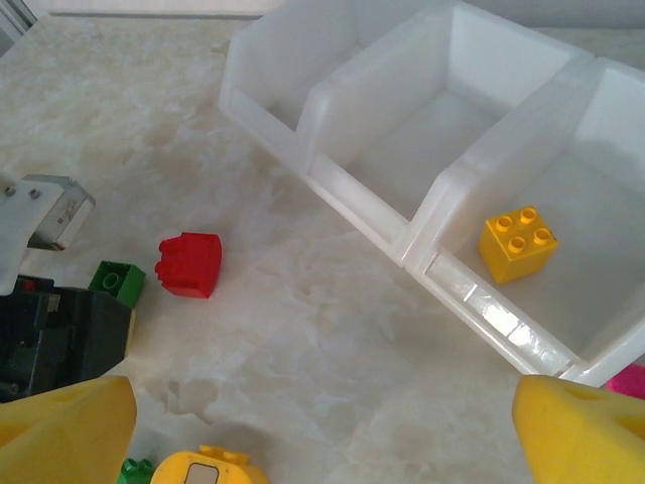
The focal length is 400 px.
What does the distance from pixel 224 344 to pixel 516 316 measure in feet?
0.647

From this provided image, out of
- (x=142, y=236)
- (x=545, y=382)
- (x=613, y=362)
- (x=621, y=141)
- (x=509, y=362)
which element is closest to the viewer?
(x=545, y=382)

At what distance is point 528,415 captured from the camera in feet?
0.293

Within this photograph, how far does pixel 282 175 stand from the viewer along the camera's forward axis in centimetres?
36.1

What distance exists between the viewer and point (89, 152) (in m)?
0.428

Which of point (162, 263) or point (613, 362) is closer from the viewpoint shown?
point (613, 362)

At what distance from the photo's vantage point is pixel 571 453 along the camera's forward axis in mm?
75

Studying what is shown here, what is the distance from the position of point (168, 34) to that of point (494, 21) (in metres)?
0.414

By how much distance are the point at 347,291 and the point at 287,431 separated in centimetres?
10.3

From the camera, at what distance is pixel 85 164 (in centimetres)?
41.9

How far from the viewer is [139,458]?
0.263 meters

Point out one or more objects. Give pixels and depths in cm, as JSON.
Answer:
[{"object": "orange brick", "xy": [517, 243], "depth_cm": 24.3}]

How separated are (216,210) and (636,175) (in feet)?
1.077

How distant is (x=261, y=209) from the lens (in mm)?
346

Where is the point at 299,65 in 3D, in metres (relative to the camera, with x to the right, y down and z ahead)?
(-0.023, -0.182, 0.397)

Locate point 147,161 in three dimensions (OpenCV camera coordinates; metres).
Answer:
(-0.179, -0.086, 0.403)

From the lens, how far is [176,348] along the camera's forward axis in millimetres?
297

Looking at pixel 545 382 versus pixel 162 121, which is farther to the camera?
pixel 162 121
